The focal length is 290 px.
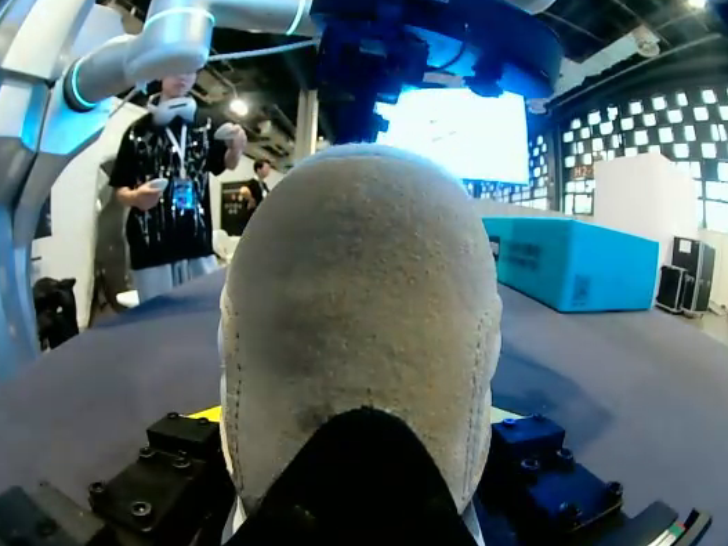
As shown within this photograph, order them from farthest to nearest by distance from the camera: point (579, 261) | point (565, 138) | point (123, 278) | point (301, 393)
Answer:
point (565, 138)
point (123, 278)
point (579, 261)
point (301, 393)

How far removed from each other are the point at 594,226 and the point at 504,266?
9.21 inches

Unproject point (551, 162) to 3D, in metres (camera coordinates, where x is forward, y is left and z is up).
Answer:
(5.154, -4.155, 2.530)

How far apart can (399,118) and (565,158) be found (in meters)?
5.384

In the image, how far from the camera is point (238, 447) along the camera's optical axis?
58mm

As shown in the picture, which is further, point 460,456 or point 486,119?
point 486,119

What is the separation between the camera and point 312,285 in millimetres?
64

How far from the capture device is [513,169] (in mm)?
1479

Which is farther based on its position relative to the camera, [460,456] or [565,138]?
[565,138]

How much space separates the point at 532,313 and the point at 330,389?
0.399 meters

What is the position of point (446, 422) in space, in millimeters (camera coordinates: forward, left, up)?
(60, -20, -34)

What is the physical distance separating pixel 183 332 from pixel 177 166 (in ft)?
2.901

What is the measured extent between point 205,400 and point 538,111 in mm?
7030

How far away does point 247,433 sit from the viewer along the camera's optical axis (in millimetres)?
59

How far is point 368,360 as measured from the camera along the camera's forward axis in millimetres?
60

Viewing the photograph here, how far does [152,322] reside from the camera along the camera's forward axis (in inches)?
10.86

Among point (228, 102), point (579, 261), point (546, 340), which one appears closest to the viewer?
point (546, 340)

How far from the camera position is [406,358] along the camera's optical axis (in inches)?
2.37

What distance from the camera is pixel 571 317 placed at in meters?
0.344

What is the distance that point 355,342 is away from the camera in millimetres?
61

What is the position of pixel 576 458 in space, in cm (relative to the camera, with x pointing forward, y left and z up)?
(10.3, -11.9, -9.9)

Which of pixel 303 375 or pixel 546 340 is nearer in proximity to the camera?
pixel 303 375

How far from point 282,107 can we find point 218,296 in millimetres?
5820
